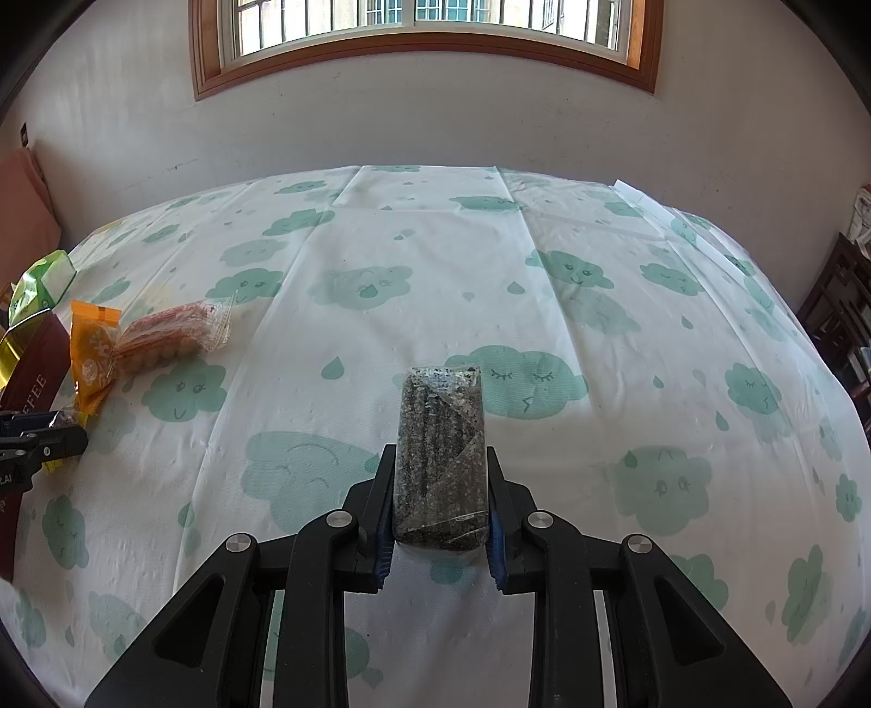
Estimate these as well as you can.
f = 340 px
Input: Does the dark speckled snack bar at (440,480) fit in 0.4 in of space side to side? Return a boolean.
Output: false
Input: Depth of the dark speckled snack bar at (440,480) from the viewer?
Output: 0.088 m
